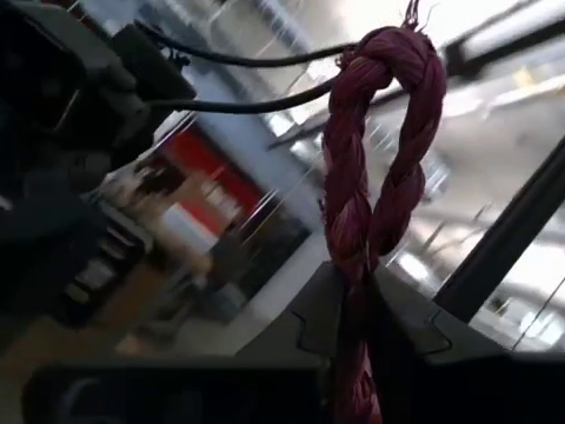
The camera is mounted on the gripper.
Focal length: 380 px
Prompt: Depth of point [296, 224] from the viewer?
Response: 4.60 m.

Prompt: Depth of point [371, 64] from the viewer?
Response: 0.09 m.

Prompt: Depth of point [37, 130] from the viewer?
Response: 0.20 m.

Prompt: Depth of point [299, 210] from the viewer?
Response: 4.59 m.

Prompt: Depth of point [564, 123] from the viewer?
Response: 2.45 m.

Prompt: Depth of point [510, 86] from the viewer?
Response: 2.67 m.

Prompt: Tell me if point [294, 32] is nearer to the camera than 2 m.
Response: No.

